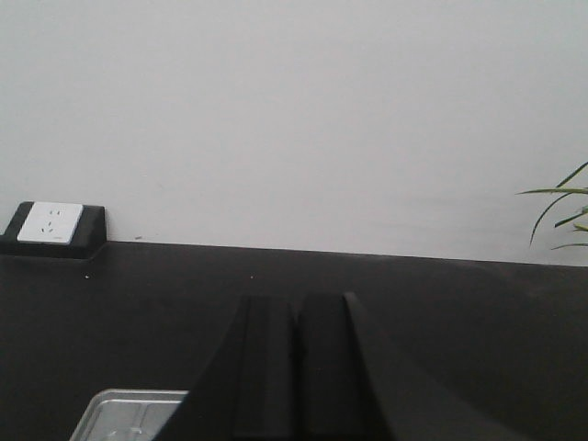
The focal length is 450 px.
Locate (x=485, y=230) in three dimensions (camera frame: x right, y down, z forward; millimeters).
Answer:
(372, 49, 883)

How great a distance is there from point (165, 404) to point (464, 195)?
640 millimetres

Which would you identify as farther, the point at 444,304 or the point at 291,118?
the point at 291,118

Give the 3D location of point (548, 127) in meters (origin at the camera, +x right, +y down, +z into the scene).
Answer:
(0.460, -0.140, 0.827)

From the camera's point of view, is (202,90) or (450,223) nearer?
(202,90)

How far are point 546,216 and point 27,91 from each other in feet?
3.176

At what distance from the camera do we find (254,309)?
0.350 feet

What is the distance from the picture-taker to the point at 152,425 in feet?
1.427

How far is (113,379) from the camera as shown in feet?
1.640

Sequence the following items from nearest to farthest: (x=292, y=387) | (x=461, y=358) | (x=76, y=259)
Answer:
(x=292, y=387) → (x=461, y=358) → (x=76, y=259)

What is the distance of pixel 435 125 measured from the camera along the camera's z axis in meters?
0.820

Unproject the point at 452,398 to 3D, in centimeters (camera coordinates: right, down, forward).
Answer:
(2.6, 3.1, 7.4)

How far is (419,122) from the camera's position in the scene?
0.818 m

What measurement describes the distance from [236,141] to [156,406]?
18.87 inches

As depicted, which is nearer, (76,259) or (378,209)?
(76,259)

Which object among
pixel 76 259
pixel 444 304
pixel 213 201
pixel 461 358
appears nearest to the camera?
pixel 461 358

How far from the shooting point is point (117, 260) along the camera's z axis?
0.783m

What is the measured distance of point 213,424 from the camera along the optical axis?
0.070 m

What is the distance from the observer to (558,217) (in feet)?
2.886

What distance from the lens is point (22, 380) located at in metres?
0.490

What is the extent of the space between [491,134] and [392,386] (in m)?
0.840

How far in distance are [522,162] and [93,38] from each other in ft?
2.571

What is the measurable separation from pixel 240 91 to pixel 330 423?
0.763 meters
